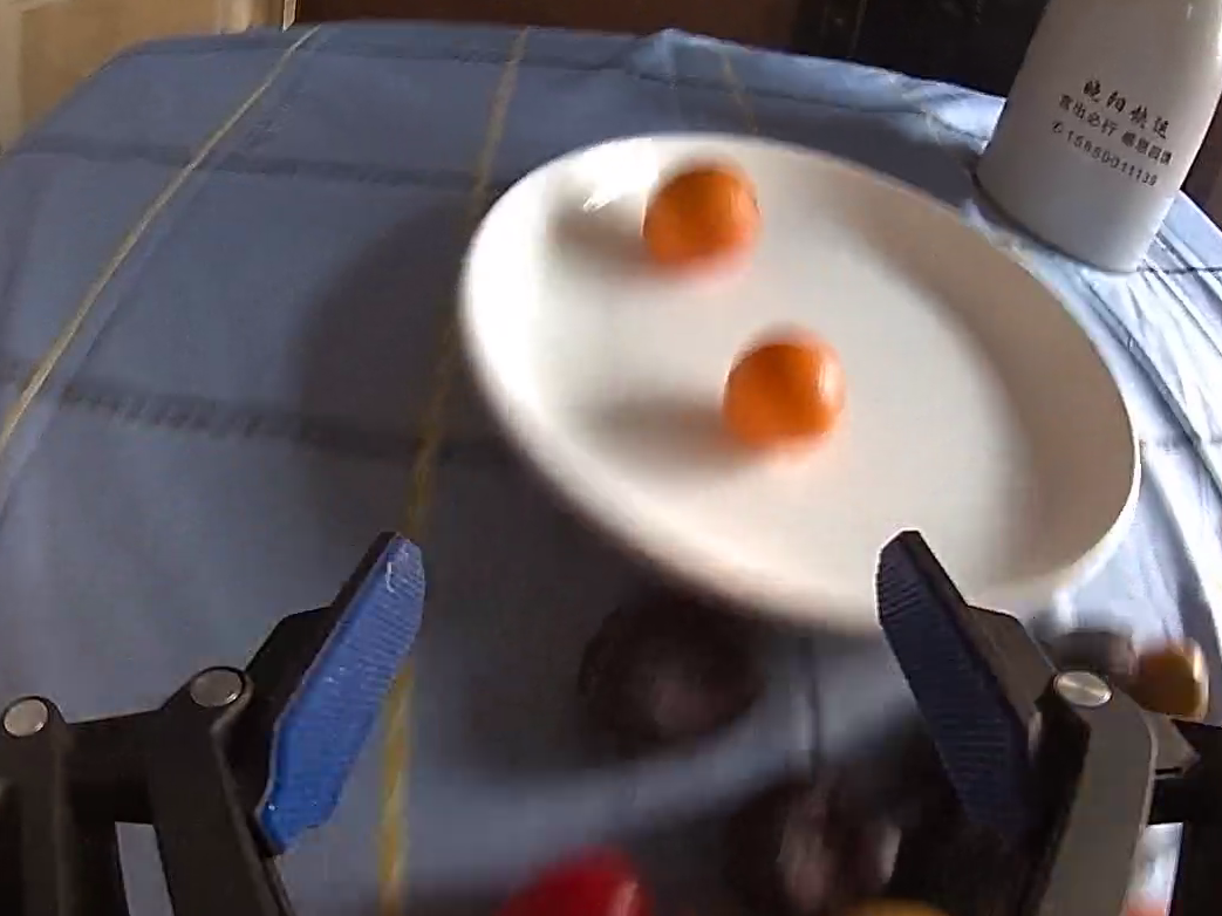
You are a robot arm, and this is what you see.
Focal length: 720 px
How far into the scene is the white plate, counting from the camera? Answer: From the viewpoint of this photo, the white plate is 0.259 m away.
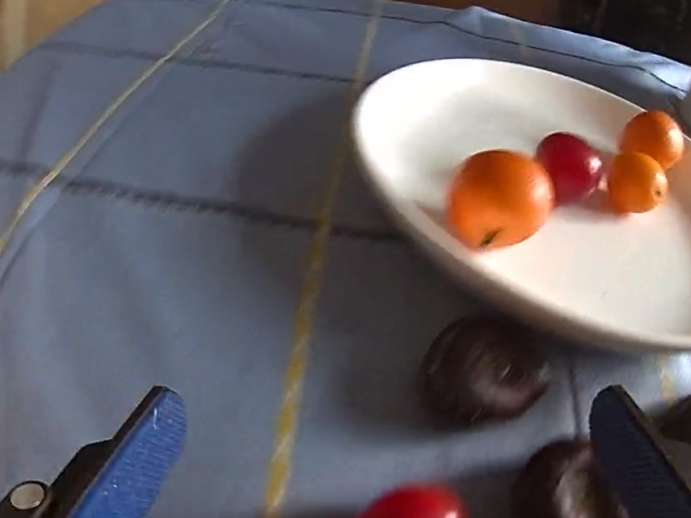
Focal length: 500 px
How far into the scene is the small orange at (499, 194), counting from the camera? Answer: From the viewpoint of this photo, the small orange at (499, 194) is 0.192 m away.
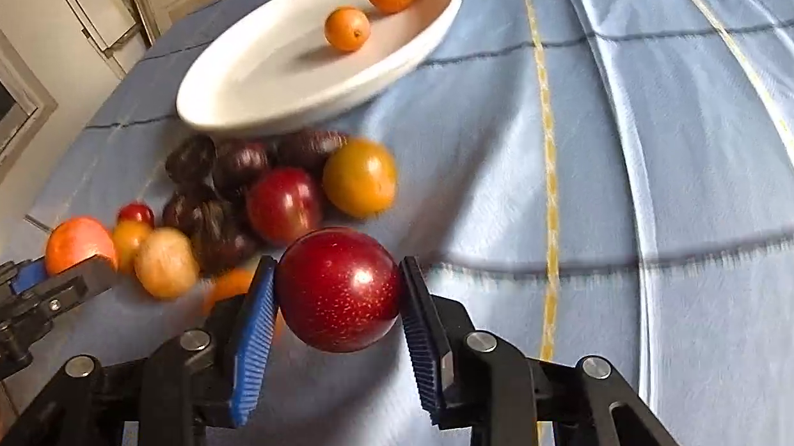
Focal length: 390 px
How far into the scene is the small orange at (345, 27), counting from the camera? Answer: From the viewpoint of this photo, the small orange at (345, 27) is 0.290 m away.
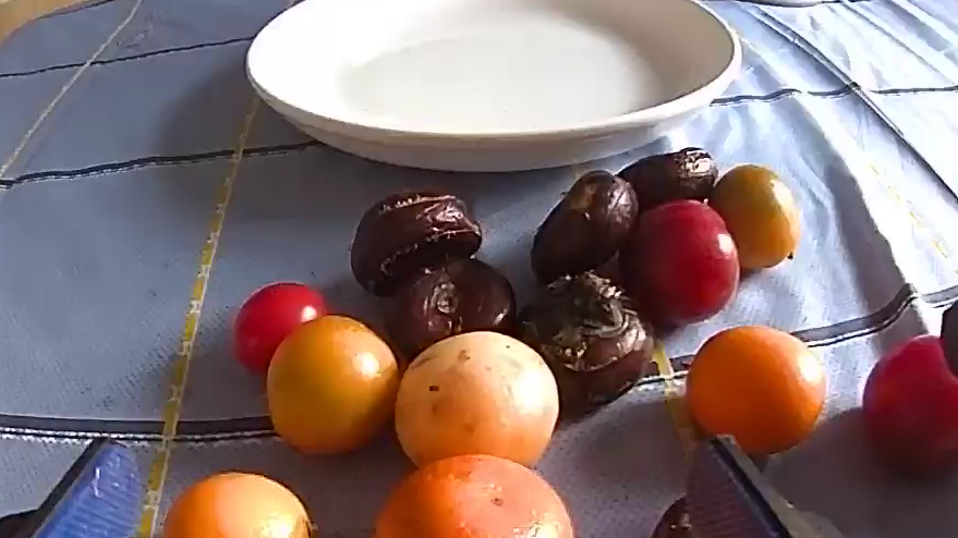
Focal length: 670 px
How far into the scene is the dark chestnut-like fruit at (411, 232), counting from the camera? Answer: From the viewpoint of this photo, the dark chestnut-like fruit at (411, 232) is 0.214 m away.
